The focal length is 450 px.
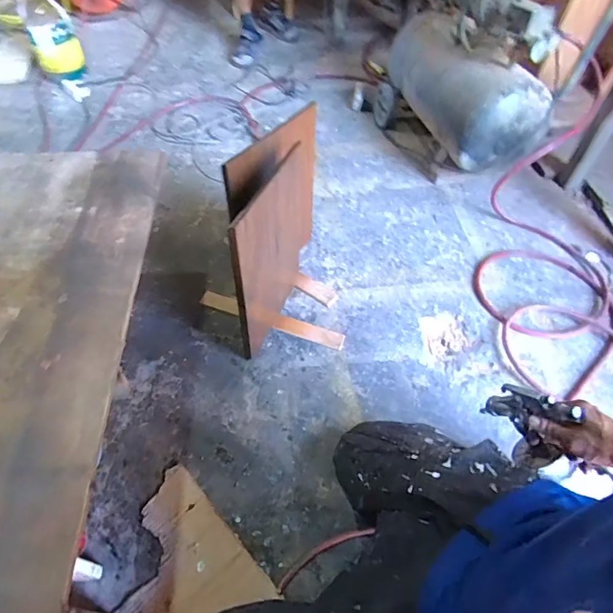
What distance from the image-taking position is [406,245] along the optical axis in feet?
4.24

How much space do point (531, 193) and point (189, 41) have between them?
66.24 inches

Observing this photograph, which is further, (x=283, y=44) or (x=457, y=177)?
(x=283, y=44)

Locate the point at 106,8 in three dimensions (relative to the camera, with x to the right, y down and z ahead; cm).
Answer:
(-97.0, -143.8, 214.8)

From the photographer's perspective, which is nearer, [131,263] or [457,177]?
[131,263]

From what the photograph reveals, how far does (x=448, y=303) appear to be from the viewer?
1.16 m

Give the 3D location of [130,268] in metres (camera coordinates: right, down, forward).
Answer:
(-0.251, -0.054, 0.626)

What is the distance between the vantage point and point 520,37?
118.4 centimetres

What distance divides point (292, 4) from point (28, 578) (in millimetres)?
2486

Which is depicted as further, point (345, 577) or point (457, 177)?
point (457, 177)

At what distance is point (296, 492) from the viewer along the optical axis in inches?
33.42

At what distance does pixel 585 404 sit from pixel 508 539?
0.24m

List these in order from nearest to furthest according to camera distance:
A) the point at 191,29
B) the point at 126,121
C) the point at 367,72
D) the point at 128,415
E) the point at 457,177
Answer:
the point at 128,415, the point at 457,177, the point at 126,121, the point at 367,72, the point at 191,29

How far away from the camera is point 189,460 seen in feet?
2.86

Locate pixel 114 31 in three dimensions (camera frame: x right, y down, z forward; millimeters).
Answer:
(-900, -1284, 2076)

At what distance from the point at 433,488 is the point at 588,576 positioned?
32.8cm

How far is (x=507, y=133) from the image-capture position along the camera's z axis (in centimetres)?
127.2

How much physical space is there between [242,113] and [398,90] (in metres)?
0.58

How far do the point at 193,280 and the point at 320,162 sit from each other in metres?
0.69

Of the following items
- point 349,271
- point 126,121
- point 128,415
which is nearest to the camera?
point 128,415

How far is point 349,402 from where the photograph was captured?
966 millimetres

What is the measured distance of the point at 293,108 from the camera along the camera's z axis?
1.75 metres

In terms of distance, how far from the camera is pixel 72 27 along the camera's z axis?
1.76 metres
